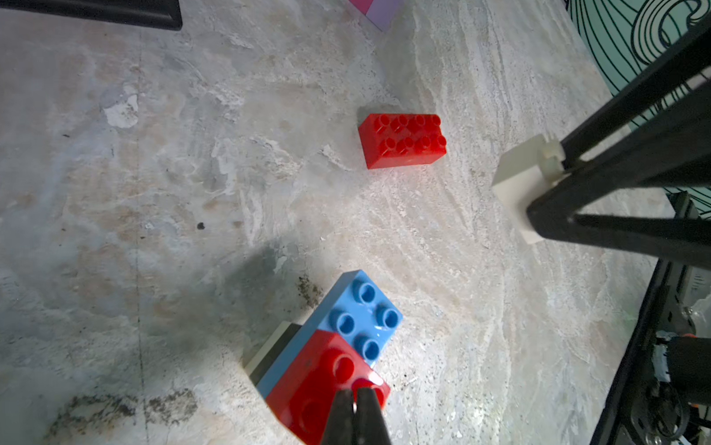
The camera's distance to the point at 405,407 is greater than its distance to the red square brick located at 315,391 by 0.081 metres.
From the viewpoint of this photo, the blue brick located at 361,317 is 0.139 metres away.
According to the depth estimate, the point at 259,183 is 0.187 metres from the camera.
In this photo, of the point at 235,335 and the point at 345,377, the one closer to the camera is the point at 345,377.
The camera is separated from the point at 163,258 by 0.155 metres.
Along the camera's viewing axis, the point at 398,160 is 0.225 metres out.
